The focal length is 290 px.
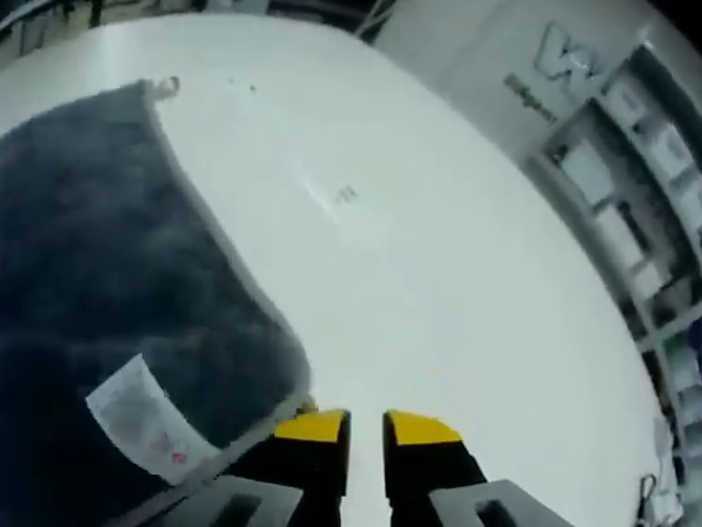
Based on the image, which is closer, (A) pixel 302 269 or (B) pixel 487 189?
(A) pixel 302 269

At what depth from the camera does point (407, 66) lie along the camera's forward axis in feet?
6.840

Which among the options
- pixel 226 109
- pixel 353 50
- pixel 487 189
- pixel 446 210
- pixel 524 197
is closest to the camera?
pixel 226 109

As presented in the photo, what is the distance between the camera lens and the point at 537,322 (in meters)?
0.282

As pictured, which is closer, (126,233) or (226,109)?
(126,233)

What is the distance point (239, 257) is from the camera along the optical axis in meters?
0.172

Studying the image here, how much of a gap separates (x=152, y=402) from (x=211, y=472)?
4.1 centimetres

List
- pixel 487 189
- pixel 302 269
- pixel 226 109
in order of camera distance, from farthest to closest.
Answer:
pixel 487 189 → pixel 226 109 → pixel 302 269

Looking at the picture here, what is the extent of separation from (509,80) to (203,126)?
236.2 cm

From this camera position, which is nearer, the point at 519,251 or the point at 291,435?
the point at 291,435

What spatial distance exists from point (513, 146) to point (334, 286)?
7.624ft

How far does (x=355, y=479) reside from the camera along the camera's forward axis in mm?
127

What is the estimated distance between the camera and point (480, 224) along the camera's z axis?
1.096 feet

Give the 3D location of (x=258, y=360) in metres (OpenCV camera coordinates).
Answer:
(-0.046, 0.048, 0.135)

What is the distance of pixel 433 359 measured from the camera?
19.4 centimetres

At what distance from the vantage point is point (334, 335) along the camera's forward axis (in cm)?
17.2

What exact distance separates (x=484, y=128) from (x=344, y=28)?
1479 mm

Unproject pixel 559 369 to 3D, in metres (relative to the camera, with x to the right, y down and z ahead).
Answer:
(0.239, 0.118, 0.259)

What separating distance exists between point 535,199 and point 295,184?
555 mm

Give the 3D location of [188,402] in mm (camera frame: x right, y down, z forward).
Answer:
(-74, 61, 107)

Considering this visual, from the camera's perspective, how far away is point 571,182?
145.2 centimetres

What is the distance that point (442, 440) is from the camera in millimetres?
77

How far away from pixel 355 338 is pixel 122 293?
5.49 inches
